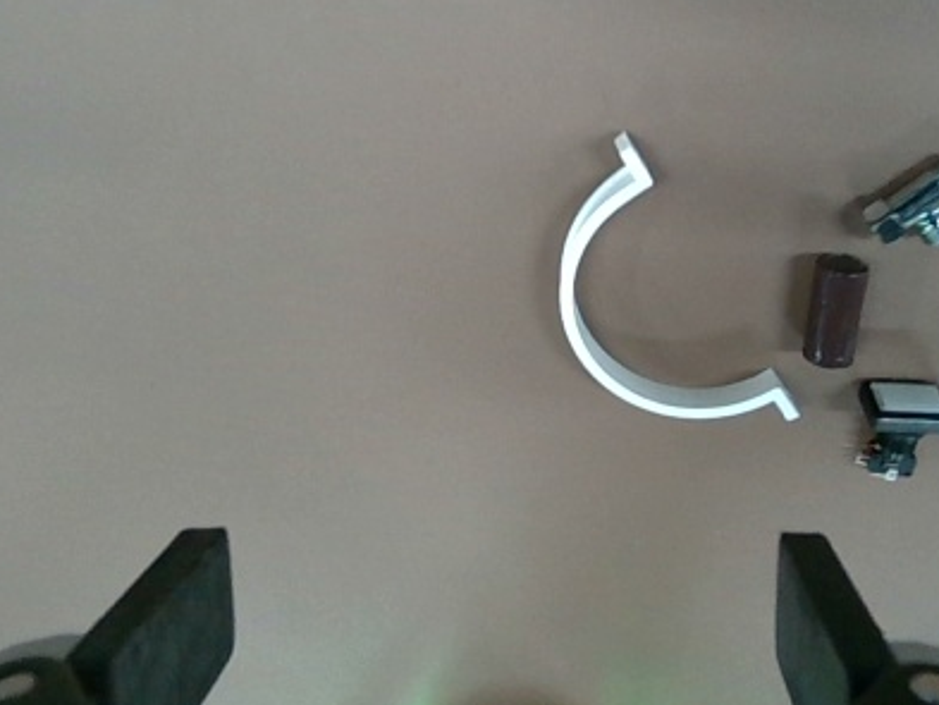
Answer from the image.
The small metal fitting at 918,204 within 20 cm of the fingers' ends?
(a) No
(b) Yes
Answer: a
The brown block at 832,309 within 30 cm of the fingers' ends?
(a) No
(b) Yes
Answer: a
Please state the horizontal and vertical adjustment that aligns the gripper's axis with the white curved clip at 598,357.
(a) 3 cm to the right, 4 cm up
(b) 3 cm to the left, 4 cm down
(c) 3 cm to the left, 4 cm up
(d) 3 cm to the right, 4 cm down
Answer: d
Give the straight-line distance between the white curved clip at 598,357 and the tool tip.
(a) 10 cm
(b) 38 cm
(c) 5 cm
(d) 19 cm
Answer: b
